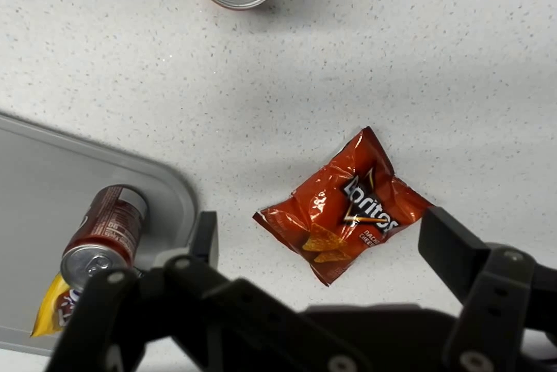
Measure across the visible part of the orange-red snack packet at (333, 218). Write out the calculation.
Real size ≈ 13.5 cm
Opposite edges: (292, 250), (394, 171)
Size in pixels = sqrt((394 - 292)^2 + (250 - 171)^2) = 129 px
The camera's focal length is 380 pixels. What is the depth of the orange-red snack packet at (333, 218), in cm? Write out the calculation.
Distance from the camera = focal length * real size / size in pixels = 380 * 13.5 / 129 = 39.8 cm
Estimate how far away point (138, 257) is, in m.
0.439
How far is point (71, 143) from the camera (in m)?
0.363
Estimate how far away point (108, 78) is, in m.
0.345
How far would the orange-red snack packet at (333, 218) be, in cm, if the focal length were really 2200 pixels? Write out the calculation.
Distance from the camera = focal length * real size / size in pixels = 2200 * 13.5 / 129 = 230.2 cm
